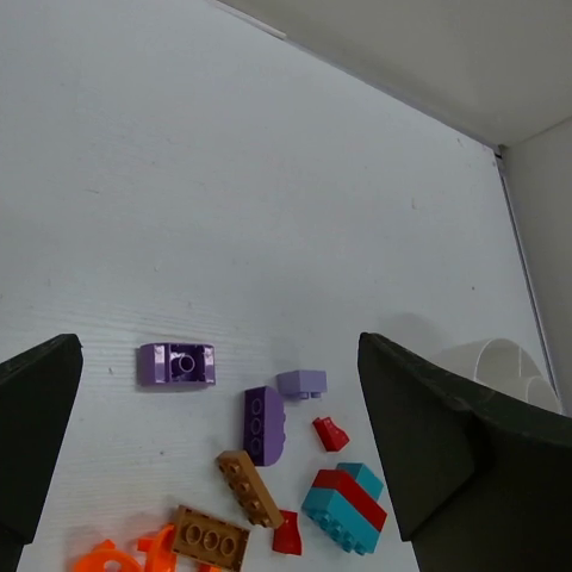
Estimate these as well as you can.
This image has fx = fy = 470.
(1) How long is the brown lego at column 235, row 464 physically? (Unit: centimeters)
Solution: 6.4
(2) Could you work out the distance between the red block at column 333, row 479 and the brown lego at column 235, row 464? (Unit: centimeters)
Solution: 10.2
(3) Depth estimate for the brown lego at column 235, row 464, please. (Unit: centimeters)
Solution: 35.6
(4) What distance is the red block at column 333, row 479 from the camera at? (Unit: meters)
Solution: 0.403
